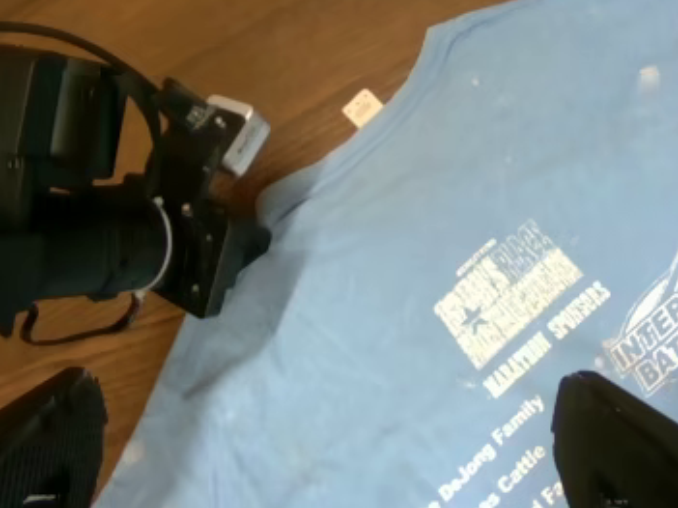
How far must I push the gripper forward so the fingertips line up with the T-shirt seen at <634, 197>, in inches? 11.6
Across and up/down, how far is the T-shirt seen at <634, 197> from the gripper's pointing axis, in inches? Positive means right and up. [7.8, -4.4]
